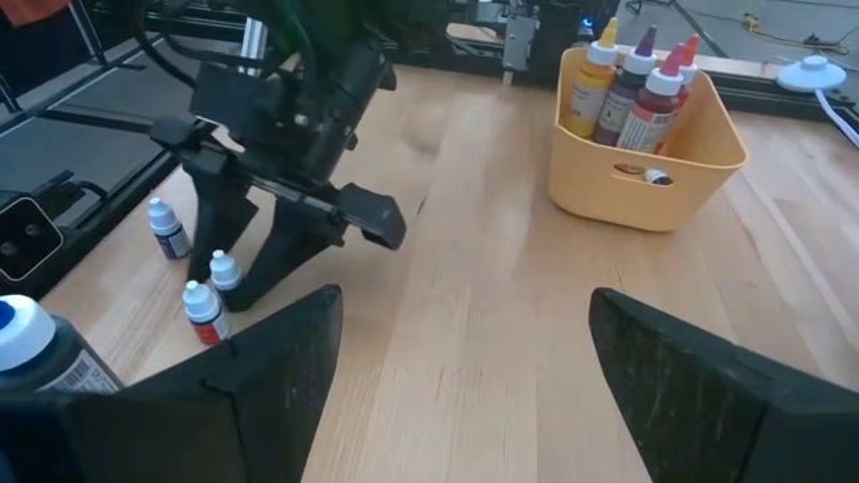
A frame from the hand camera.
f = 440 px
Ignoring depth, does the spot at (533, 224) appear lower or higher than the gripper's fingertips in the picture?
higher
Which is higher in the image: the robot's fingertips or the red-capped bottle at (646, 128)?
the red-capped bottle at (646, 128)
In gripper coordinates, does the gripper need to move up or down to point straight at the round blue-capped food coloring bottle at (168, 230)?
down
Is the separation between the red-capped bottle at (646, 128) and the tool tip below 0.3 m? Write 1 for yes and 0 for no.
0
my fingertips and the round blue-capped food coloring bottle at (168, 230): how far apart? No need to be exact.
0.27 m
